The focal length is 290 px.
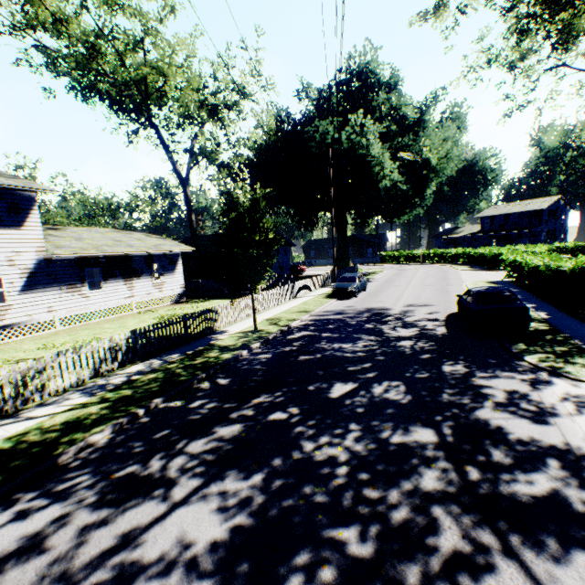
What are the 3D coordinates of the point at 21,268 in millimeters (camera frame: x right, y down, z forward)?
(-14868, -1329, 16047)

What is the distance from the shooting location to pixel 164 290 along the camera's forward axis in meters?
24.5

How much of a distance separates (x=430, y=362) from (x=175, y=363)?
875 centimetres

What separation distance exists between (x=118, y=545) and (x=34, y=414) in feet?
18.3

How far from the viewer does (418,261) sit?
54156 millimetres

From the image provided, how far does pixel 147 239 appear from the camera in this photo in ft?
82.6

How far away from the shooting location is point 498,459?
507 cm

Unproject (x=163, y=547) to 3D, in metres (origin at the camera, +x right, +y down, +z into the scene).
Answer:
(-1.74, 3.43, 3.93)

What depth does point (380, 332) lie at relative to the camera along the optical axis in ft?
42.5

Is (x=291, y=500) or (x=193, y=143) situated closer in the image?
(x=291, y=500)

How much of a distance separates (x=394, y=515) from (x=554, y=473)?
281 centimetres

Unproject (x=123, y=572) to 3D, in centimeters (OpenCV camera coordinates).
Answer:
(-210, 350, 365)

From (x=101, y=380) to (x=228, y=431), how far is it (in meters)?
5.68

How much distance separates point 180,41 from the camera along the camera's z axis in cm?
2086

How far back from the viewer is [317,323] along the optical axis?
605 inches

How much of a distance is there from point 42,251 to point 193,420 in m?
16.5

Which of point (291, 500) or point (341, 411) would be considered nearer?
point (291, 500)

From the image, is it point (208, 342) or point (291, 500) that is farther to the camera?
point (208, 342)

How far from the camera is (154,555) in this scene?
384cm

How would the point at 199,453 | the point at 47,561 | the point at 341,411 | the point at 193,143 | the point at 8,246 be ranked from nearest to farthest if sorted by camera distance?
the point at 47,561, the point at 199,453, the point at 341,411, the point at 8,246, the point at 193,143

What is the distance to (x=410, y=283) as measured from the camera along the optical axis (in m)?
27.5

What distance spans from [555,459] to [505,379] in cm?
319

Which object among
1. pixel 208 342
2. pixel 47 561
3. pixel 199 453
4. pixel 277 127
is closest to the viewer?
pixel 47 561
